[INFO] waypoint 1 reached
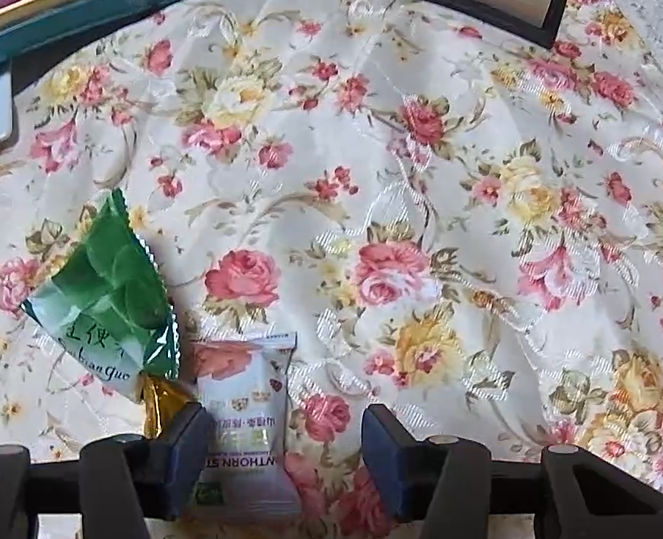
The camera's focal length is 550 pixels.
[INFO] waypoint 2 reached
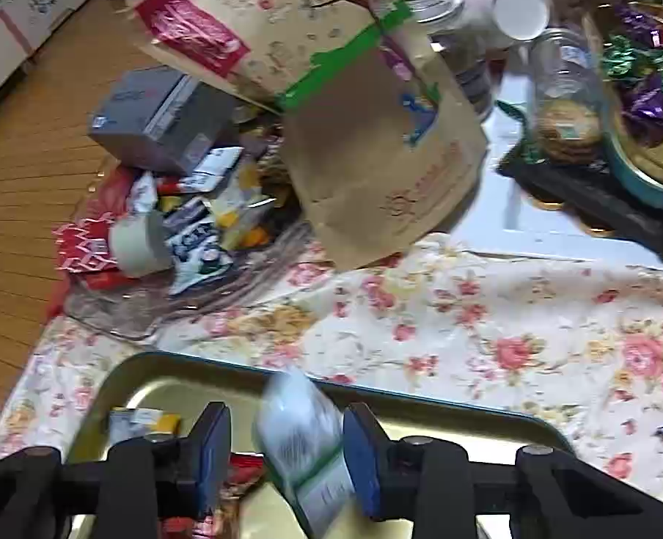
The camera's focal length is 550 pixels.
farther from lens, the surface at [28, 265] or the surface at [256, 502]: the surface at [28, 265]
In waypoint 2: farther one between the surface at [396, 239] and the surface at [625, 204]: the surface at [396, 239]
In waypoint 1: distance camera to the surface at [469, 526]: 6.6 centimeters
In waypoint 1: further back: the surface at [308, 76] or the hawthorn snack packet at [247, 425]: the surface at [308, 76]
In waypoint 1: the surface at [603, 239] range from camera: 21.3 centimeters
